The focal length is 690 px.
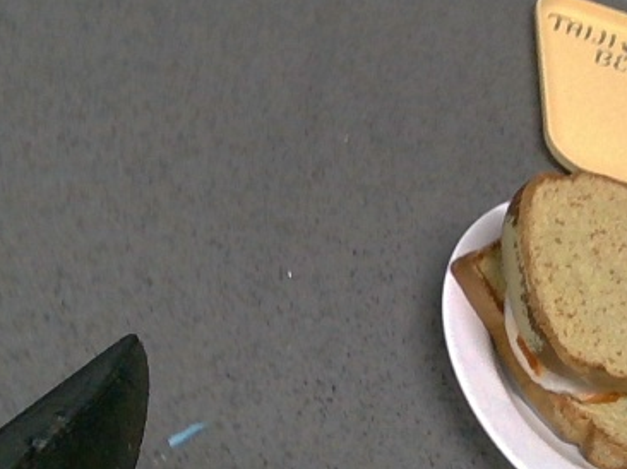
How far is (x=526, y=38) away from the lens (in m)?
0.57

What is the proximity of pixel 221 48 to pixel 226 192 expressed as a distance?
0.420 ft

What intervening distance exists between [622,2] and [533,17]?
0.398 ft

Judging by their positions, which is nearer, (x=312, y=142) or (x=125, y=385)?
(x=125, y=385)

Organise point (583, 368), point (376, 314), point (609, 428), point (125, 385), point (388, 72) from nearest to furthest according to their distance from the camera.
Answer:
point (125, 385)
point (583, 368)
point (609, 428)
point (376, 314)
point (388, 72)

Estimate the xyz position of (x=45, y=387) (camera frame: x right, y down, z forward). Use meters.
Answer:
(-0.115, 0.066, 0.301)

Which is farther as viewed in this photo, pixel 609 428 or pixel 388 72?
pixel 388 72

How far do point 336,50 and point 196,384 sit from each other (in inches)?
10.96

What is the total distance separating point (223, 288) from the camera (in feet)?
1.15

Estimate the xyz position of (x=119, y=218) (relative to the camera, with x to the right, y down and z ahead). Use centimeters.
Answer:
(-10.0, -0.8, 36.3)

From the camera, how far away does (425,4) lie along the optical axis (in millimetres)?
562

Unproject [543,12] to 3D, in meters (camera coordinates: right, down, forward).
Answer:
(0.202, -0.195, 0.587)

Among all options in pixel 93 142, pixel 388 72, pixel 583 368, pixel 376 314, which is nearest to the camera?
pixel 583 368

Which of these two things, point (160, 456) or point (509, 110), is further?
point (509, 110)

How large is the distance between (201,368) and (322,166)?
154 millimetres

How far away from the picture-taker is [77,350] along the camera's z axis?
31.4 centimetres

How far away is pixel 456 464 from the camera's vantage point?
0.32m

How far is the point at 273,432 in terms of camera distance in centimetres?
30.9

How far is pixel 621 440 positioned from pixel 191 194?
0.836ft

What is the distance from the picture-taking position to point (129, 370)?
0.311 ft

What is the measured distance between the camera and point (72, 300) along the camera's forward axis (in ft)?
1.08

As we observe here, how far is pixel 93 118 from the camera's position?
40.3 cm

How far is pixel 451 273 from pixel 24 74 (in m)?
0.27
